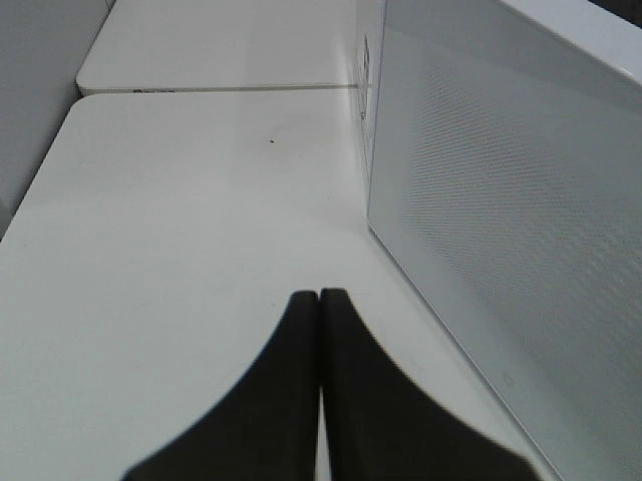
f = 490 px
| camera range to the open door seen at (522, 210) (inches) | 11 |
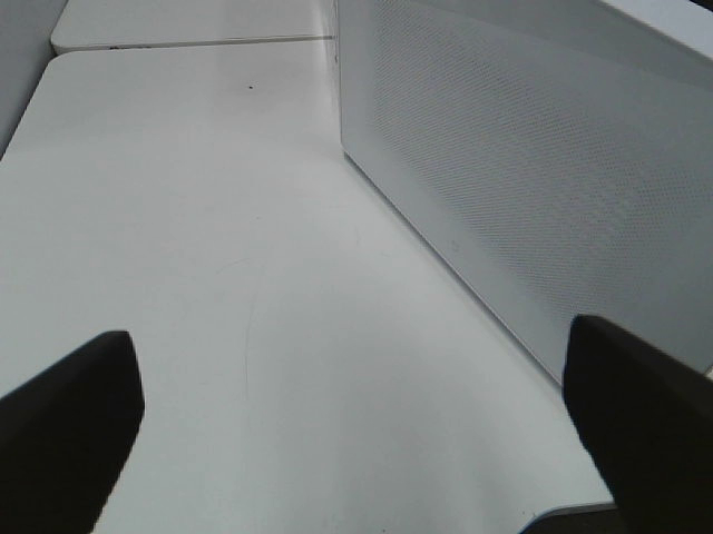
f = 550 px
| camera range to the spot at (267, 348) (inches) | 16 |
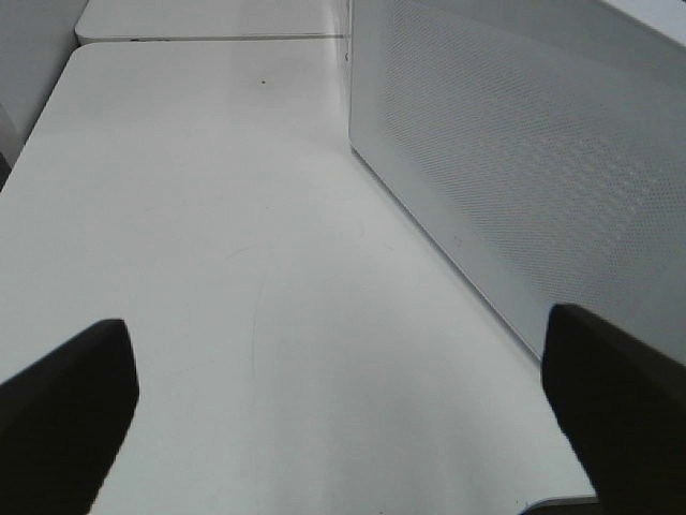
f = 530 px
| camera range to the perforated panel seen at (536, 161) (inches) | 13 |
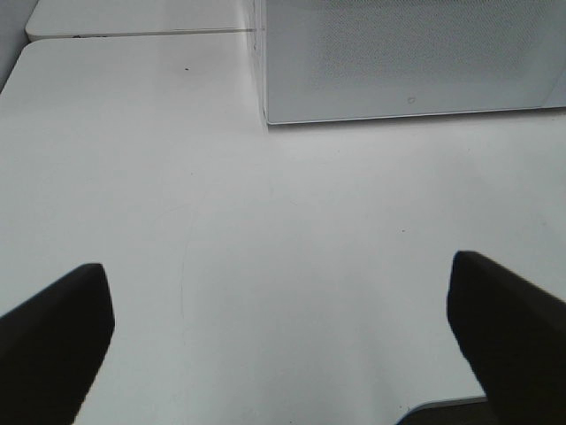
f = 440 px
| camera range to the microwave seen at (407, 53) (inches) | 19 |
